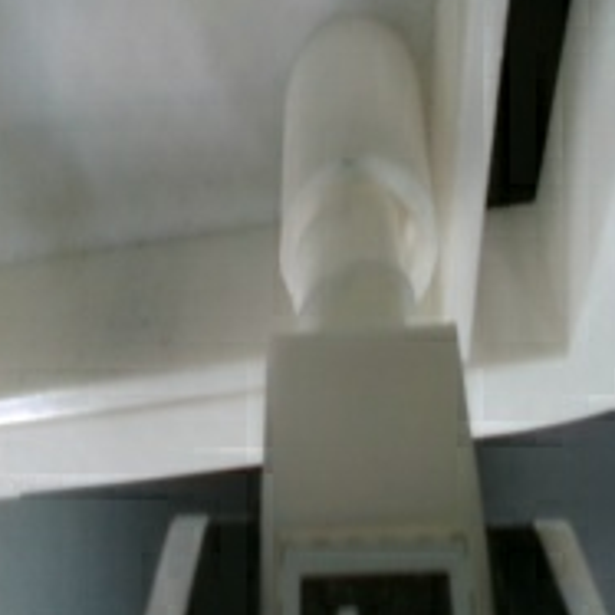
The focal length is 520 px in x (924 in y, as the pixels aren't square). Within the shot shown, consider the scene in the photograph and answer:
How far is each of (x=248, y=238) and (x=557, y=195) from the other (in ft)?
0.26

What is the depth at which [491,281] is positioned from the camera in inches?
5.35

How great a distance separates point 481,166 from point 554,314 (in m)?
0.04

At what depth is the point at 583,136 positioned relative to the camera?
107mm

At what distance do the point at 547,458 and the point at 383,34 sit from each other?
0.15 m

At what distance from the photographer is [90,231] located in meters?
0.14

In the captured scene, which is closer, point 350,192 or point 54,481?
point 350,192

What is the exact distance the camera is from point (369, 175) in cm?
9.1

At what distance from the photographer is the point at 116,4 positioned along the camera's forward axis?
0.369ft

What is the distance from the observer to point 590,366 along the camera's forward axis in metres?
0.13

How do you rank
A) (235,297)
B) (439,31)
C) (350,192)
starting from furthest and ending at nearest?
(235,297), (439,31), (350,192)

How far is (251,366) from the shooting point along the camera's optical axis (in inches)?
5.19

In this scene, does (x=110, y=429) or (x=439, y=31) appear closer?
(x=439, y=31)

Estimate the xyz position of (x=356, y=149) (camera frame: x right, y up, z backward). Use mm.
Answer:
(9, 15, -90)

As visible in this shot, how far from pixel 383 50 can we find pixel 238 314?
0.176ft

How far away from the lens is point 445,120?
11.4 cm

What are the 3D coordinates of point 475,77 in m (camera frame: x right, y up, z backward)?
(0.034, 0.026, -0.102)

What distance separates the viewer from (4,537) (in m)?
0.23

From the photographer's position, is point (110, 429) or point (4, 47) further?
point (110, 429)

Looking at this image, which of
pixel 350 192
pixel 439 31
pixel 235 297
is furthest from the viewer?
pixel 235 297

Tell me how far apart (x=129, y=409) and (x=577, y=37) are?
118 millimetres

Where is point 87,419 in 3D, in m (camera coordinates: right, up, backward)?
(-0.058, -0.017, -0.141)

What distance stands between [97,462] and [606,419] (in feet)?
0.59
